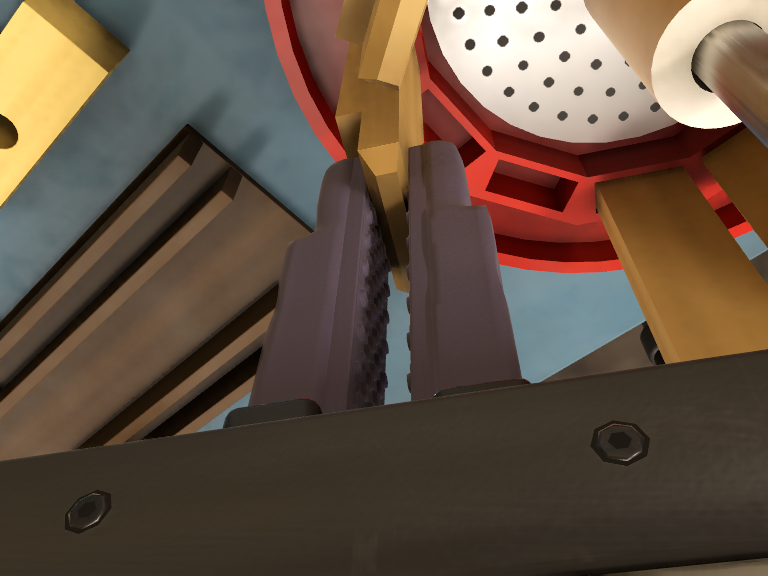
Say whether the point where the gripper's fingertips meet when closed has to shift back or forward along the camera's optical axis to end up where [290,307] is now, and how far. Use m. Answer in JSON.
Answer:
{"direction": "back", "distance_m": 0.044}

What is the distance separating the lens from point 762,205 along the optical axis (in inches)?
9.16

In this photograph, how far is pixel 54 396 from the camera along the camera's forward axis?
448 mm

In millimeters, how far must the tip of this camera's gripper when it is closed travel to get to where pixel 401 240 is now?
20

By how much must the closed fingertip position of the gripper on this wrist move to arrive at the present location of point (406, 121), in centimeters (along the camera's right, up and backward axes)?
(0.2, 1.6, -0.4)

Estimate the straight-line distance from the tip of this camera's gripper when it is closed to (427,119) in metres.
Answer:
0.142

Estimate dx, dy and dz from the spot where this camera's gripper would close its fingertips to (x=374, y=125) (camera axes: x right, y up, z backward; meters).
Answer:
(-0.005, 0.011, 0.013)

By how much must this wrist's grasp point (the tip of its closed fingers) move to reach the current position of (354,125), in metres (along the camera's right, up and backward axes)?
(-0.010, 0.013, 0.004)

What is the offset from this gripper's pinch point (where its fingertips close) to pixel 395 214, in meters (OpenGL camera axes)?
(-0.001, -0.008, 0.020)

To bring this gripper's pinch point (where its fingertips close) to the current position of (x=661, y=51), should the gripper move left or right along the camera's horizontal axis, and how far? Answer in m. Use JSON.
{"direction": "right", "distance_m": 0.063}

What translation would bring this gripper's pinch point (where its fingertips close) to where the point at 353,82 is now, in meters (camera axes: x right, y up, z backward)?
(-0.010, 0.027, -0.010)

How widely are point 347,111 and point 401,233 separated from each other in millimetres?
32

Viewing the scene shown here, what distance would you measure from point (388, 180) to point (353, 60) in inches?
2.39

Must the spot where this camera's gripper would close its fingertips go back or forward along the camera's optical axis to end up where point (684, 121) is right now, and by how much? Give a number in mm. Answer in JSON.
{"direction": "forward", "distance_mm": 21}

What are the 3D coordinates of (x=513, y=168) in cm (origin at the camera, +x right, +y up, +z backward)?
(5.6, 5.2, -29.7)

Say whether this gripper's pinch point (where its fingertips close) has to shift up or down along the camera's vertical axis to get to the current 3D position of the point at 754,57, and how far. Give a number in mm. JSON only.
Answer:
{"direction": "up", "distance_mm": 27}

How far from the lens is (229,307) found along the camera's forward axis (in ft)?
1.310

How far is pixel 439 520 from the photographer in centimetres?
5.7

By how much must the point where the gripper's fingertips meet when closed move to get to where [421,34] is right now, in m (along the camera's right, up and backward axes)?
(0.010, 0.071, -0.097)
